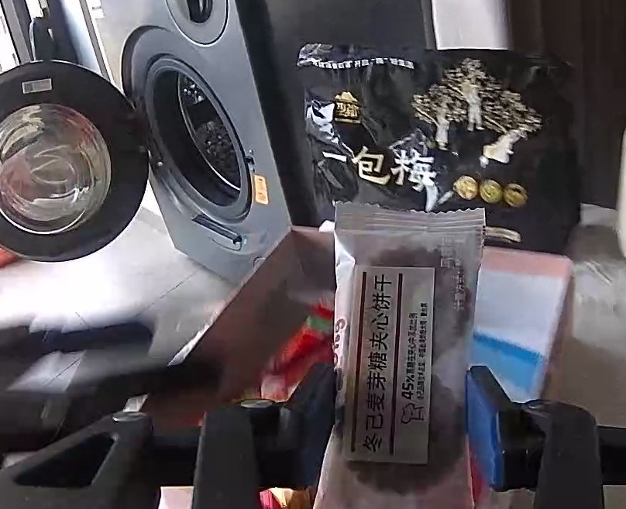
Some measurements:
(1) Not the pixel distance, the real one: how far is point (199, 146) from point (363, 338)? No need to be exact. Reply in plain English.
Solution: Looks like 50 inches.
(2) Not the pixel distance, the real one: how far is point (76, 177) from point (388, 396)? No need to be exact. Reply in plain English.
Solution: Looks like 53 inches.
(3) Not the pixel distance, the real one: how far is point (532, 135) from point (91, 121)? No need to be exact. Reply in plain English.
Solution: Looks like 43 inches.
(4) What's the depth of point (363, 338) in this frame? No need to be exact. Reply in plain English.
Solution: I'd estimate 5 inches.
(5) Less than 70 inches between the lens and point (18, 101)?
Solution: yes
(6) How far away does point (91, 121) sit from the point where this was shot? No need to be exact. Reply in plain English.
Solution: It's roughly 49 inches from the lens.
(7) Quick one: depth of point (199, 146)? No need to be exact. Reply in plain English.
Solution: About 52 inches.
